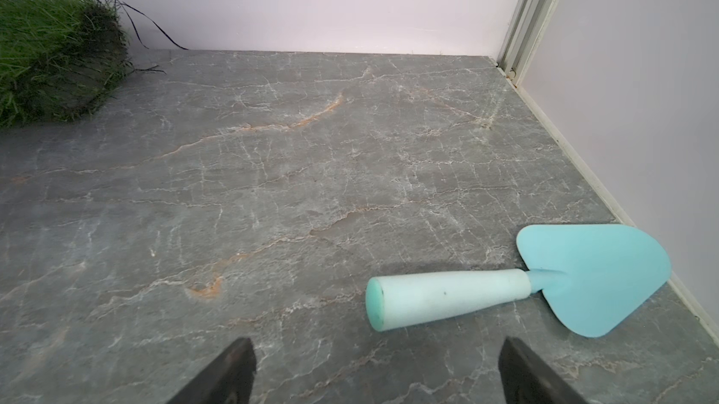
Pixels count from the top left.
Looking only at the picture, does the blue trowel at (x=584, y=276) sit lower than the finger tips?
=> No.
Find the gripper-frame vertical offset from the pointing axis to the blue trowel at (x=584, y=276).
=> It's 4.2 cm down in the gripper's frame.
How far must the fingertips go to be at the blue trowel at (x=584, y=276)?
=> It's 16.5 cm.
